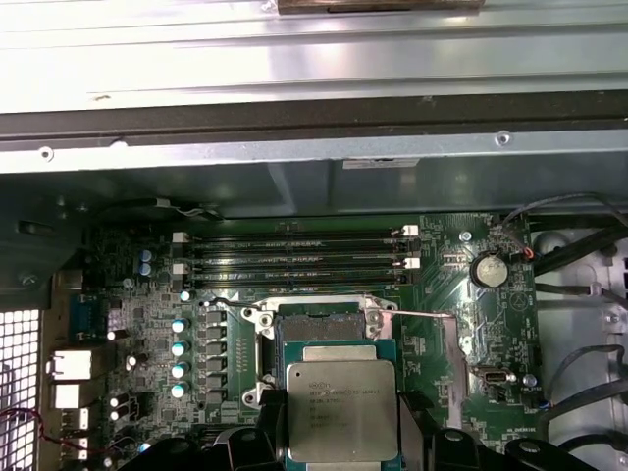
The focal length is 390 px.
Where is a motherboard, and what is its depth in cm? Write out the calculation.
Location: (210, 309)
Edges: (113, 346), (537, 327)
Size in the image = √((537 − 113)² + (346 − 327)²) = 424 px
Physical size ≈ 28.1 cm
Distance from the camera = focal length × physical size ÷ size in the image = 390 × 28.1 ÷ 424 = 25.8 cm
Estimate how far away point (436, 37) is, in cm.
29.3
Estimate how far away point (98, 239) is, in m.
0.267
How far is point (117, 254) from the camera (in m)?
0.266
